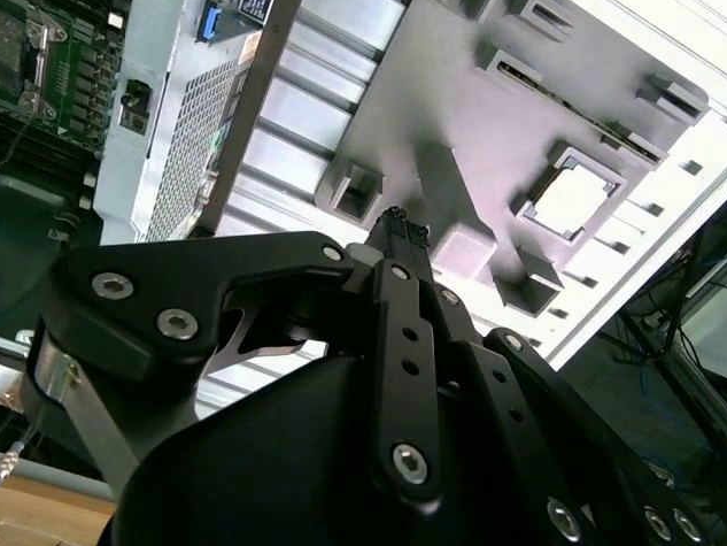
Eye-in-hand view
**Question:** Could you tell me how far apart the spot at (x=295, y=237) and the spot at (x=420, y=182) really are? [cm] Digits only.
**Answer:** 25.9

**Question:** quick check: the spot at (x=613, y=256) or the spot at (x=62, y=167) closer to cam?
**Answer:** spot at (x=62, y=167)

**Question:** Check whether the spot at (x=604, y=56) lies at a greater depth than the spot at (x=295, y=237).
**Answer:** Yes.

